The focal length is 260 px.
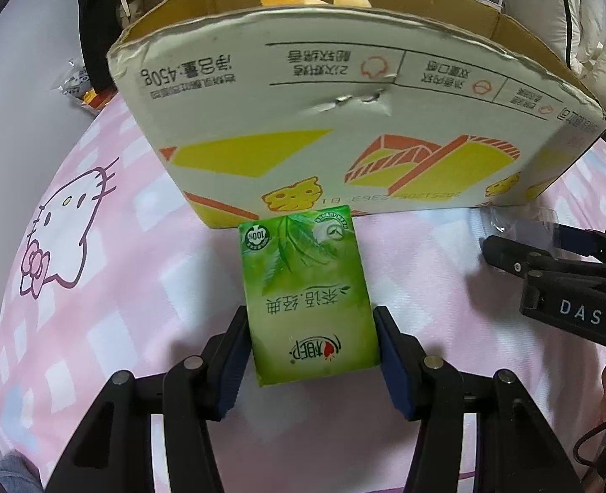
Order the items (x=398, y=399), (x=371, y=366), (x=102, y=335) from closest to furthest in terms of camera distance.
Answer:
(x=398, y=399)
(x=371, y=366)
(x=102, y=335)

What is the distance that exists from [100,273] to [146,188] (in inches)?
2.62

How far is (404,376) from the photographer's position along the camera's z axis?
7.0cm

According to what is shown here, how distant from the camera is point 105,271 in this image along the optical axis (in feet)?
0.435

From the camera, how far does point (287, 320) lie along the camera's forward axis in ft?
0.336

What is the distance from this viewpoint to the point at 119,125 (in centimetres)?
20.7

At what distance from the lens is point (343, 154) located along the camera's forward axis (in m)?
0.091

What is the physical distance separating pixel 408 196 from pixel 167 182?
0.488ft

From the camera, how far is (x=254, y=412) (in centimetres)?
10.3

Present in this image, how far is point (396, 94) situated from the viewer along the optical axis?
0.211 ft

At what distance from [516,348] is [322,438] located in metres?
0.122

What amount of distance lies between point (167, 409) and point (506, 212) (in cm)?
21.2

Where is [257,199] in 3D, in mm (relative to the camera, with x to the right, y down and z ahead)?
(-21, -21, 115)

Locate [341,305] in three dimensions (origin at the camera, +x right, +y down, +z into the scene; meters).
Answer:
(0.016, 0.024, 0.104)

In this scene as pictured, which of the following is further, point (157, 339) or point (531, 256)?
point (157, 339)

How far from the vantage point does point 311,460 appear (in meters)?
0.091

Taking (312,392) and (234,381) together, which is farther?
(312,392)

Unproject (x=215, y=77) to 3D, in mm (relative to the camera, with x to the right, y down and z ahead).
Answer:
(-23, -44, 54)

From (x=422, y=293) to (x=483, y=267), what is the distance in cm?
4.7

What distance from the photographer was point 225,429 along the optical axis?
3.89 inches

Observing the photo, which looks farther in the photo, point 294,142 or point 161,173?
point 161,173

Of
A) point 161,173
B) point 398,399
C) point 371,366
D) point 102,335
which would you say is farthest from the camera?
point 161,173

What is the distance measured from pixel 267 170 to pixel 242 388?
0.098m
